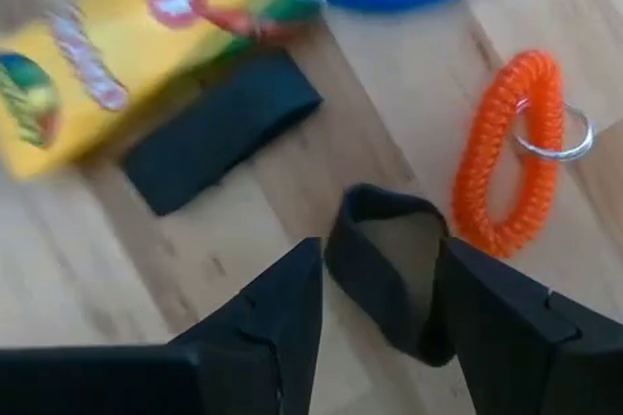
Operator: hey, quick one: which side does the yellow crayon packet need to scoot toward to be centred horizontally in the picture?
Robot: Right.
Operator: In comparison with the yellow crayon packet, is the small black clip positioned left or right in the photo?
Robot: Right.
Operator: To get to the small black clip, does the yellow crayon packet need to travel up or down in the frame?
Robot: Down.
